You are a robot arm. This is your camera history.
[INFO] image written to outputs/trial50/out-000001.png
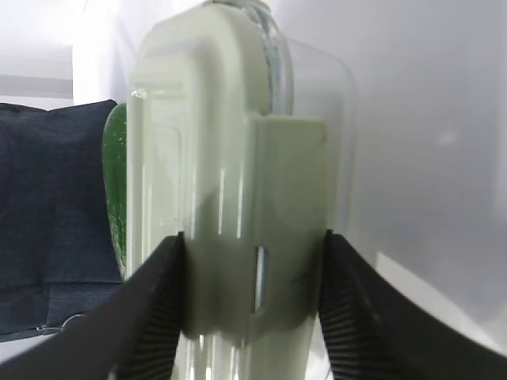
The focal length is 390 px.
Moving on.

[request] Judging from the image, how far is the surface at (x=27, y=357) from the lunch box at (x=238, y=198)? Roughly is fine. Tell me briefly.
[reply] It comes to 5 cm.
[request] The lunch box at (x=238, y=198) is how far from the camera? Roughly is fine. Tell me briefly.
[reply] The camera is 9 cm from the lunch box at (x=238, y=198).
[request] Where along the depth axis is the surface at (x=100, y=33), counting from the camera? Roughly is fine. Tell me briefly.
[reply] It's about 59 cm away.
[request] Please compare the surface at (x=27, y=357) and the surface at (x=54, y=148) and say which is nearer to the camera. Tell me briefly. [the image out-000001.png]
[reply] The surface at (x=27, y=357), it seems.
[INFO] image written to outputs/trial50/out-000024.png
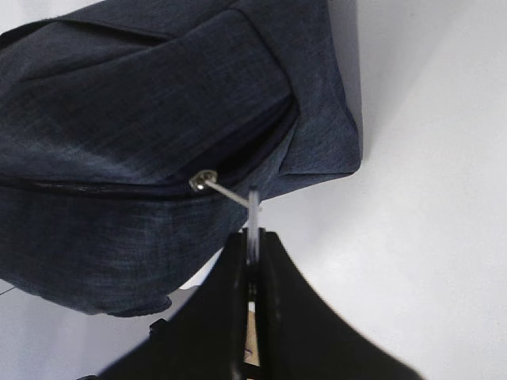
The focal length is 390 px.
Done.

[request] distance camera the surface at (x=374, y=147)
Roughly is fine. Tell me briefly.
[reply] Looks like 25 cm.
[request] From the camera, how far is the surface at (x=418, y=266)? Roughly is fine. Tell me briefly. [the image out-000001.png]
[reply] I'd say 12 cm.
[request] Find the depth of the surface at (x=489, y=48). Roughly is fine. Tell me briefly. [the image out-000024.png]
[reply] Close to 18 cm.
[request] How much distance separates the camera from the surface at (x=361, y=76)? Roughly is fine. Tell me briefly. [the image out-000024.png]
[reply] I'd estimate 23 cm.
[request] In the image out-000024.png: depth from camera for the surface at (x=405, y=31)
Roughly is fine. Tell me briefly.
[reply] 21 cm from the camera.
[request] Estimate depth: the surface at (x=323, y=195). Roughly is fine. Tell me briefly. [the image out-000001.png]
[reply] About 10 cm from the camera.
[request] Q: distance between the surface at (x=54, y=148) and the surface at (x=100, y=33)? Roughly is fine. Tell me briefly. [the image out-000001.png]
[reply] About 28 cm.
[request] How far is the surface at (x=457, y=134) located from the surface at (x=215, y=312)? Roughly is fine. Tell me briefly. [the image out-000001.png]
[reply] Close to 8 cm.
